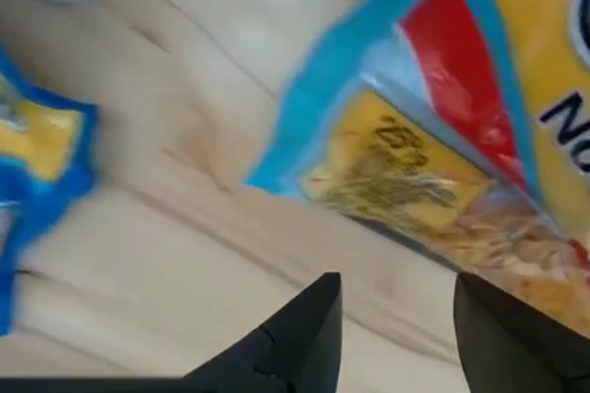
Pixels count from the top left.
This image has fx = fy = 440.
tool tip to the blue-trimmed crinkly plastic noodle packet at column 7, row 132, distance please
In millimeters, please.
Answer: Looks like 154 mm.
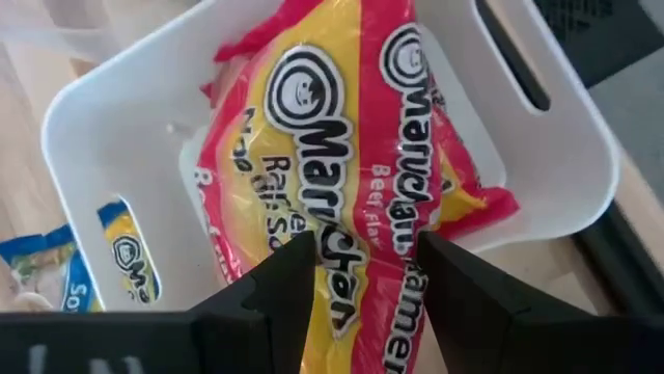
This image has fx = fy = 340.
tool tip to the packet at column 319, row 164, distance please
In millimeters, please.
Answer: Looks like 31 mm.
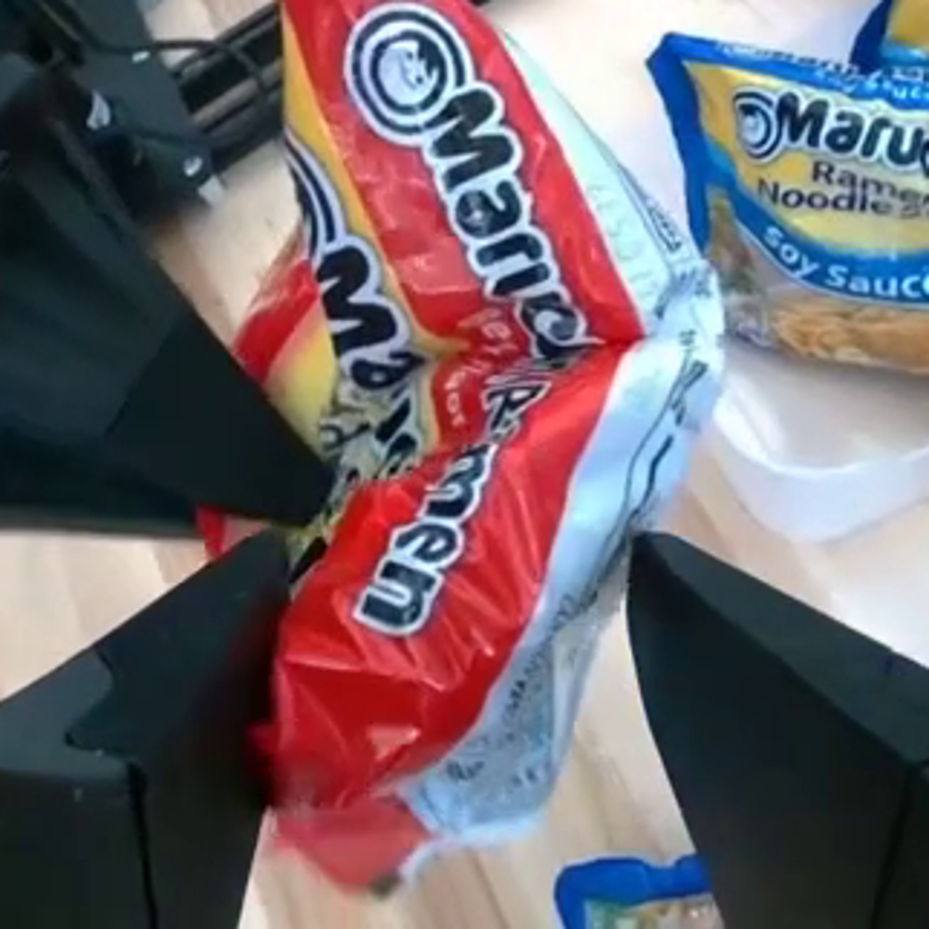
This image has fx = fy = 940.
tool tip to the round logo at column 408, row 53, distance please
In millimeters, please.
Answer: Looks like 61 mm.
